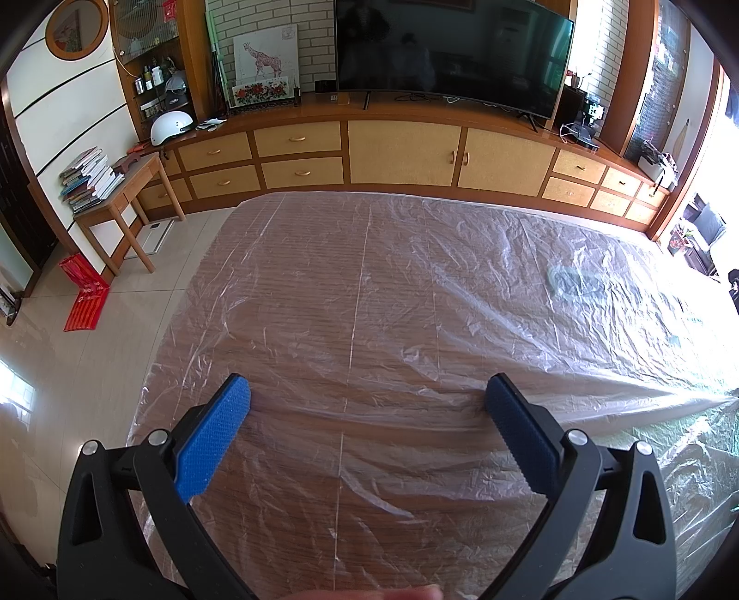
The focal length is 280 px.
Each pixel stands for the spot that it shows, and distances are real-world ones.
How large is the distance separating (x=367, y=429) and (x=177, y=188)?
1.791 meters

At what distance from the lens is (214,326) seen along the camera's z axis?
11.7 cm

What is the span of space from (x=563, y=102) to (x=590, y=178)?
0.506 metres

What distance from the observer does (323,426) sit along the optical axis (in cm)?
9.4

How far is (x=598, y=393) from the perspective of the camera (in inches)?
3.84

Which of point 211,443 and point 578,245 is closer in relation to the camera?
point 211,443

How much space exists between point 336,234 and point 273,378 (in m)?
0.084

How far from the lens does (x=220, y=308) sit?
12.3 cm

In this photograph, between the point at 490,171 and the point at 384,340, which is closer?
the point at 384,340

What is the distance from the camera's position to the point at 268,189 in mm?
1394

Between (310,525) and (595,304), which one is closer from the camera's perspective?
(310,525)

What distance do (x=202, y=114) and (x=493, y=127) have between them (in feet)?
5.161

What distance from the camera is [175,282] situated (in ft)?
3.748

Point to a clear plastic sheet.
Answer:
(415, 286)

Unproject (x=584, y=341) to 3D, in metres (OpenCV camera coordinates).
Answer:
(0.113, 0.020, 0.114)

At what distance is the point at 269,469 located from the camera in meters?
0.085

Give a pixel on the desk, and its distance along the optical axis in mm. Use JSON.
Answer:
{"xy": [300, 461], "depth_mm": 87}

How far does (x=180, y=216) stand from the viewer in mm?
1377

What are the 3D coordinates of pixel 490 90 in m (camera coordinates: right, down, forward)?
(0.649, -1.114, 1.066)

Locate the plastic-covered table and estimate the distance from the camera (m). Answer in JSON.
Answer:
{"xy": [369, 286], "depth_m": 0.129}

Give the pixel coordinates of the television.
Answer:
(453, 50)
